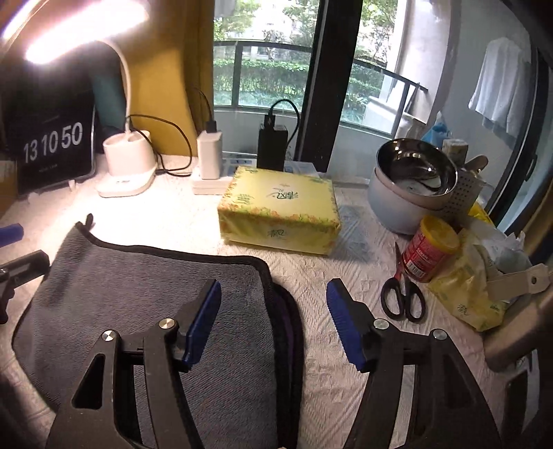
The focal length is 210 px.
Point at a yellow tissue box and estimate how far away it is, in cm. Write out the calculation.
Location: (265, 208)
Edges: (220, 201), (339, 219)
Span in the image = √((339 - 220)² + (219 - 201)²) = 120 px
Actual span ≈ 11.8 cm
Depth = focal length · actual span / span in the image = 210 · 11.8 / 120 = 20.6 cm
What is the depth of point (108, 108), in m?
0.26
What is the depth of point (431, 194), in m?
0.21
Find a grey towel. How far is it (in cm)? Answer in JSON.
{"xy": [96, 289], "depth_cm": 14.9}
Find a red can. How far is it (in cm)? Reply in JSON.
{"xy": [434, 242], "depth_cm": 17.8}
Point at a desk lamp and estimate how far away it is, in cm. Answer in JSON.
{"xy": [129, 155], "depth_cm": 26.9}
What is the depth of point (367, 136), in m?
1.71
